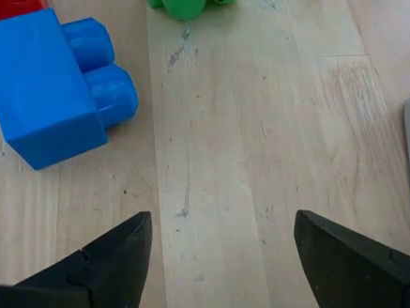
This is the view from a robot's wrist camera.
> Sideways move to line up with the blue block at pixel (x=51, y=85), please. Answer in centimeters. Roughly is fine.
Left by 7 centimeters.
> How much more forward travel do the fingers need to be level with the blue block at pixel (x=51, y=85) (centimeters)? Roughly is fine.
4 centimeters.
